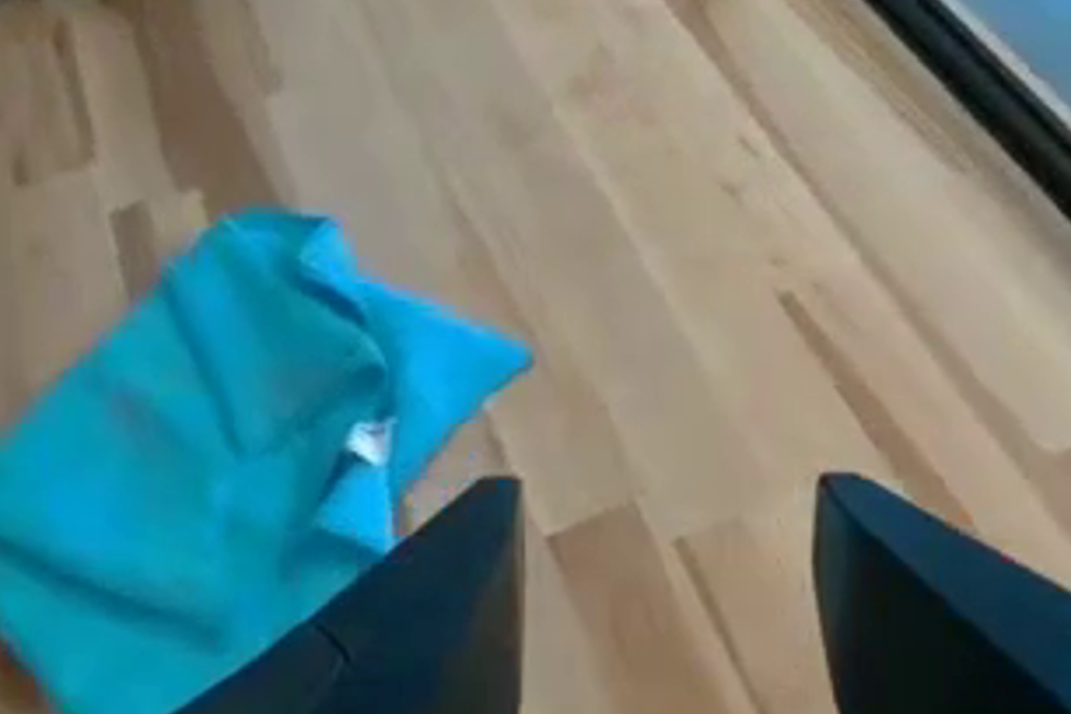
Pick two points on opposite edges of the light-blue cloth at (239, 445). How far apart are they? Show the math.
Physical size: about 20.2 cm
Endpoints: (22, 661), (396, 292)
Size in pixels = sqrt((396 - 22)^2 + (661 - 292)^2) = 525 px
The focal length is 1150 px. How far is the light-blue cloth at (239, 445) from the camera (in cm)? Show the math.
Distance from the camera = focal length * physical size / size in pixels = 1150 * 20.2 / 525 = 44.2 cm
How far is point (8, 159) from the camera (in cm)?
58.7
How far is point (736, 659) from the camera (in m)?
0.406
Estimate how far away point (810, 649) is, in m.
0.407
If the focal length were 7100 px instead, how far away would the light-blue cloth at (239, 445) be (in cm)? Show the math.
Distance from the camera = focal length * physical size / size in pixels = 7100 * 20.2 / 525 = 273.2 cm
